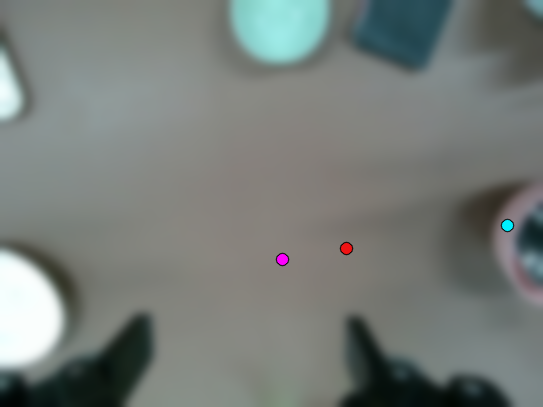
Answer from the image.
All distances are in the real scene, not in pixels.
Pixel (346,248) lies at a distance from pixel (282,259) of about 10.9 centimeters.
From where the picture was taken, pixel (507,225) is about 46.2 centimeters away.
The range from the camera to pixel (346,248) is 54.5 centimeters.
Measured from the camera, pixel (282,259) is 55.0 centimeters away.
